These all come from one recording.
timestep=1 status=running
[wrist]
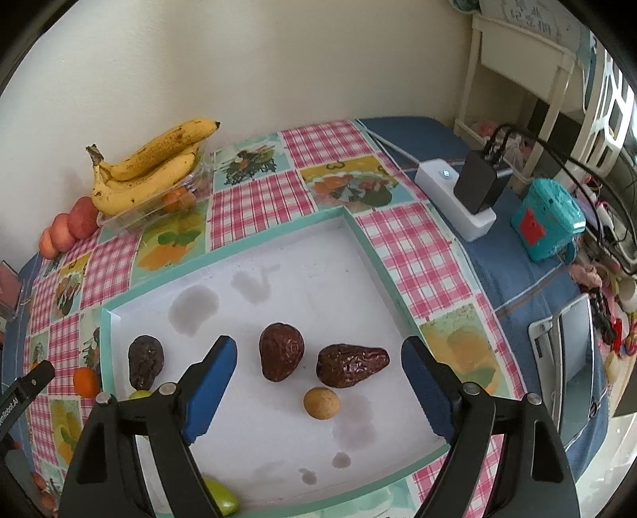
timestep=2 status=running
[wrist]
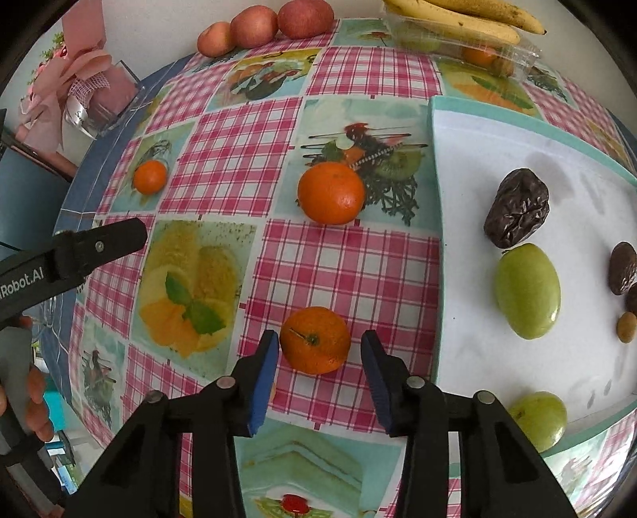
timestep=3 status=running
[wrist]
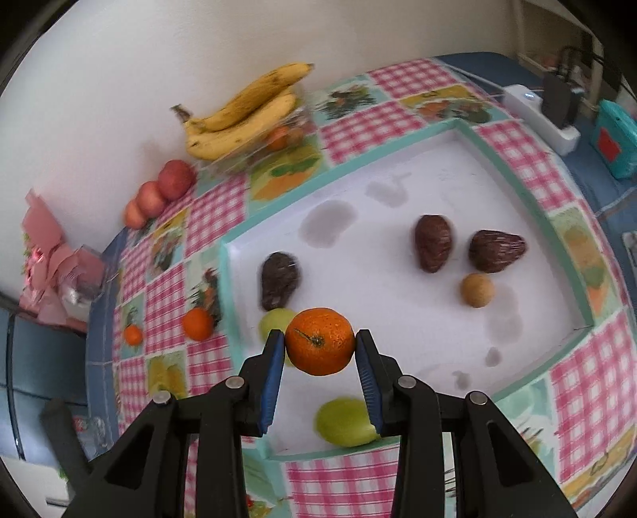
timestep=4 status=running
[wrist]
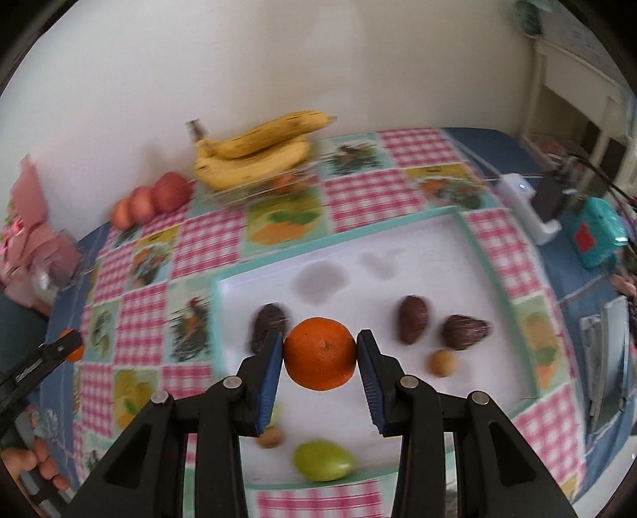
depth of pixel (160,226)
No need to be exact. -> 40 cm
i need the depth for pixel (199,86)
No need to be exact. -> 30 cm
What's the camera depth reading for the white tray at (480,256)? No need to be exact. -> 22 cm
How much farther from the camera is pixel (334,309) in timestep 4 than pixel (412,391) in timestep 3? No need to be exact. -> 18 cm
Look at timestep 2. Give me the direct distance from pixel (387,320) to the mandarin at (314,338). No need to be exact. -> 5 cm
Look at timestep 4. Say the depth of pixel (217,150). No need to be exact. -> 31 cm
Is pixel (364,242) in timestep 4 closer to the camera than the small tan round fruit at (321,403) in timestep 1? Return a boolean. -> false
